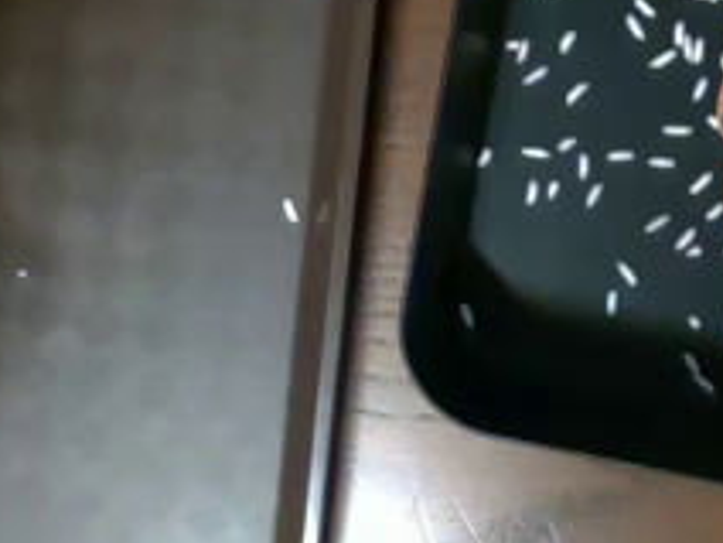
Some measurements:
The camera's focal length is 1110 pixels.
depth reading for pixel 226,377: 12 inches
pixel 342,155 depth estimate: 11 inches
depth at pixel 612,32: 11 inches
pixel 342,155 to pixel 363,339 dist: 2 inches
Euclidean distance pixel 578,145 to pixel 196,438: 5 inches
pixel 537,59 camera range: 11 inches
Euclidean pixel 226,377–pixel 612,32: 5 inches
